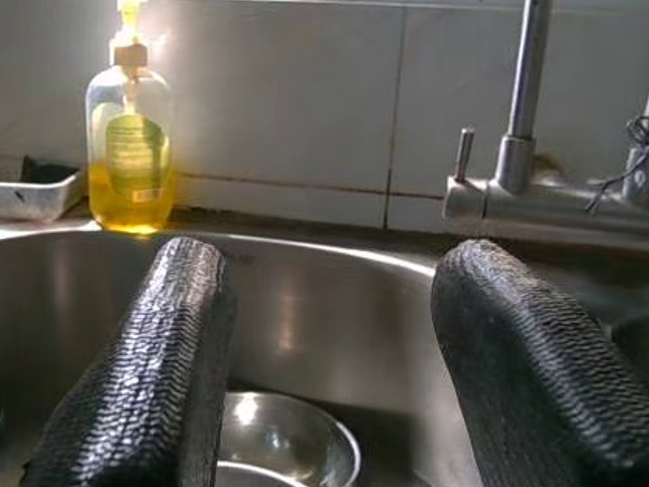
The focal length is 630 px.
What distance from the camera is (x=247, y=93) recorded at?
0.55 metres

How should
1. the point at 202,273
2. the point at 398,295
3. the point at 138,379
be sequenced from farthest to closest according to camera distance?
the point at 398,295
the point at 202,273
the point at 138,379

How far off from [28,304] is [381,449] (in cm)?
29.9

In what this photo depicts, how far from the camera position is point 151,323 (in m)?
0.07

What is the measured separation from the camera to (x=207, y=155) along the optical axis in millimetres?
568

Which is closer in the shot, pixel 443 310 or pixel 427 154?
pixel 443 310

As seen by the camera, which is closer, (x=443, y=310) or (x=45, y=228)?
(x=443, y=310)

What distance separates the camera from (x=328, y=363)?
51.9cm

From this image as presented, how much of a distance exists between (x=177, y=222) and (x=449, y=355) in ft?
1.54

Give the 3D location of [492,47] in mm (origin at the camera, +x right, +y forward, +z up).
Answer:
(134, 511, 158)

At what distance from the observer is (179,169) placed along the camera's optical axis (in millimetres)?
573

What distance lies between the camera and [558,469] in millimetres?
67

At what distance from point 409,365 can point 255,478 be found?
15.2 centimetres

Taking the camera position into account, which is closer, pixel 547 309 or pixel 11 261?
pixel 547 309

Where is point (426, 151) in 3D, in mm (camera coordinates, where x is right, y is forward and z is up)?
(85, 542, 78)

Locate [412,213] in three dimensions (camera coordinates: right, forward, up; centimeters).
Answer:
(7.5, 55.8, 2.7)

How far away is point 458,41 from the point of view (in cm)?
51.4

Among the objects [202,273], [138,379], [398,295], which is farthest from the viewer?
[398,295]

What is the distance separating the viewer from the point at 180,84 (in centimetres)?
55.2

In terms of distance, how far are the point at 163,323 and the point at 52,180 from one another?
1.769 feet

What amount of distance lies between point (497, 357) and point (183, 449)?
0.136 ft

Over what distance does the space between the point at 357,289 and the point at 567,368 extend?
1.423ft

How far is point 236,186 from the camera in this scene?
57.1 centimetres
